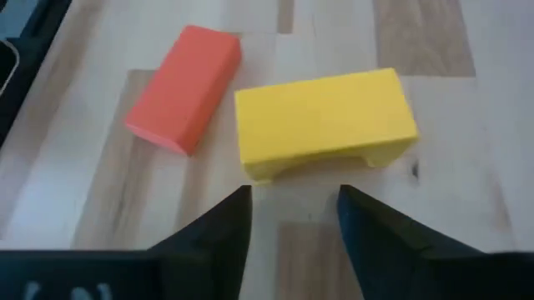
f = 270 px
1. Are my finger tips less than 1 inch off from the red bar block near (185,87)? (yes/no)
no
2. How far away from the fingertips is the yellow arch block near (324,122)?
1.3 inches
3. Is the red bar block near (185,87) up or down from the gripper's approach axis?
up
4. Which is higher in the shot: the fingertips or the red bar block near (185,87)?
the red bar block near (185,87)
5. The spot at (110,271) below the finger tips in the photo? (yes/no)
yes
